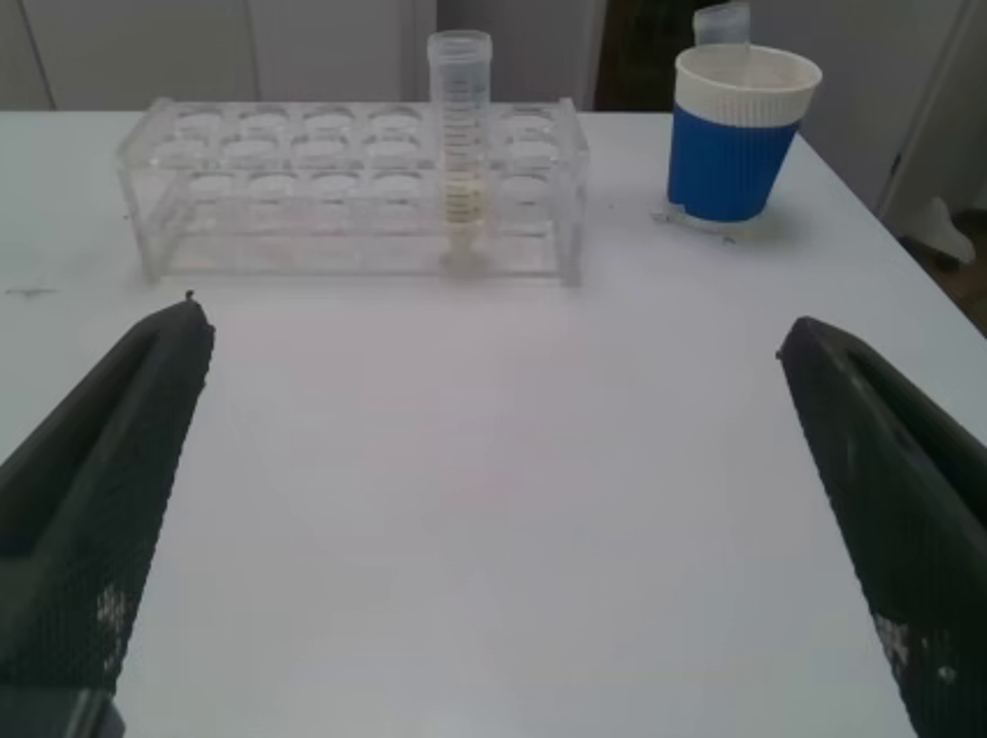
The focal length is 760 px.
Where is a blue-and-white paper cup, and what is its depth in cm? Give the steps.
Position in the image: (725, 186)
Endpoints: (738, 221), (750, 45)
Span in pixels = √((750 − 738)² + (221 − 45)²) = 176 px
Physical span ≈ 10.1 cm
Distance = focal length × physical span ÷ span in pixels = 760 × 10.1 ÷ 176 = 43.6 cm
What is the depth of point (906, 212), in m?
1.629
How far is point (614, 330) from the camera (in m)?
0.383
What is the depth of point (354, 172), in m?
0.394
